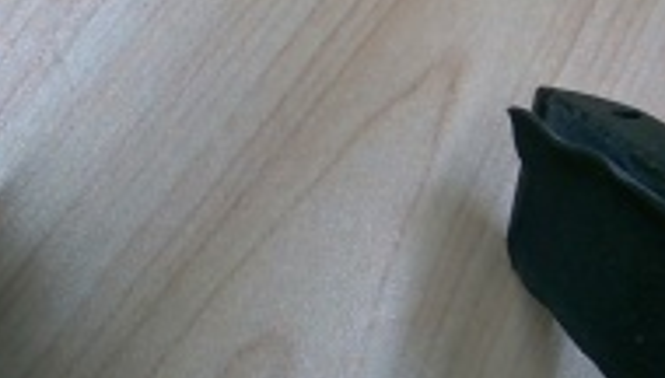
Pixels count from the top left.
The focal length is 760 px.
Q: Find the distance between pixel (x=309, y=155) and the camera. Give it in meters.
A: Measured from the camera, pixel (x=309, y=155) is 0.109 m away.
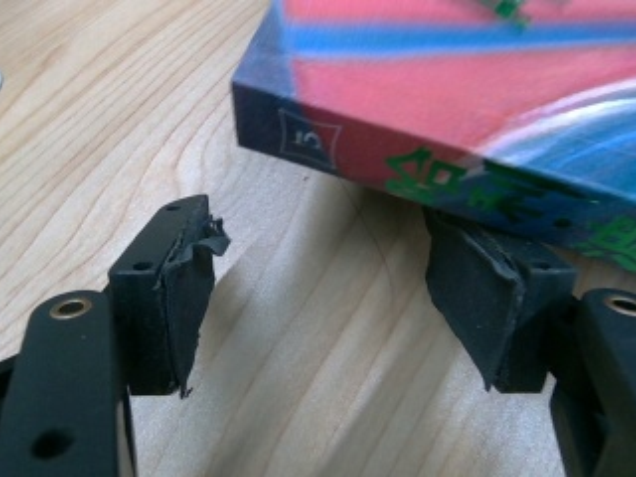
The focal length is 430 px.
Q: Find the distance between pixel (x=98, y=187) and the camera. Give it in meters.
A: Measured from the camera, pixel (x=98, y=187) is 0.120 m away.
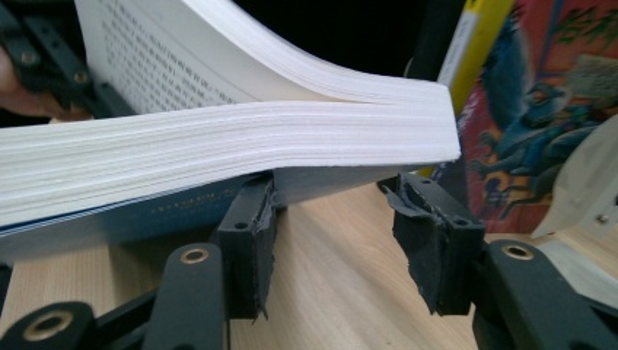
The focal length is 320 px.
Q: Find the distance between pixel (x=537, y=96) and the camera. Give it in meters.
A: Measured from the camera, pixel (x=537, y=96) is 0.244 m away.
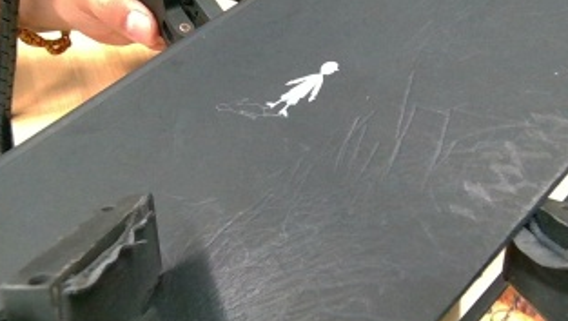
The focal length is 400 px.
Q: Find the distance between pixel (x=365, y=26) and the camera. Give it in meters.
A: Measured from the camera, pixel (x=365, y=26) is 0.136 m away.
